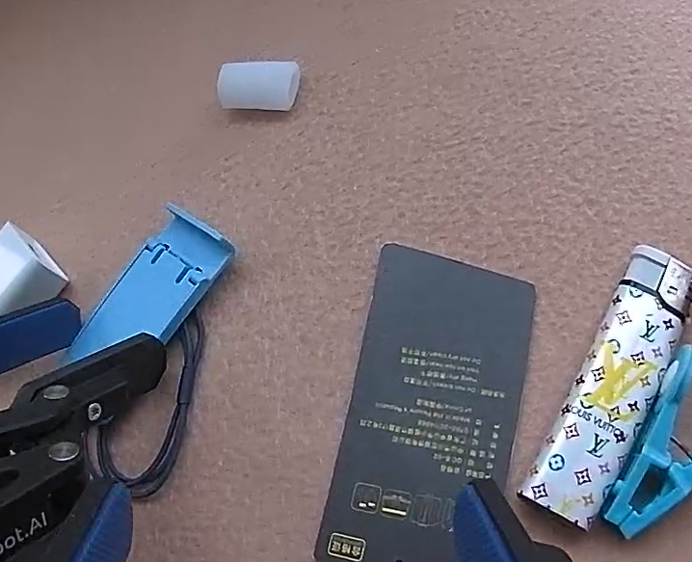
straight-line distance the light-blue clip at (671, 471) to the black card at (428, 421):
7.0 cm
distance from the patterned lighter at (616, 392) to the point at (591, 261):
4.4 cm
the point at (591, 261) vs the light-blue clip at (671, 471) closest:
the light-blue clip at (671, 471)
measured depth of the patterned lighter at (616, 392):
14.6 cm
direct distance the point at (662, 485)–the point at (624, 59):
15.2 cm
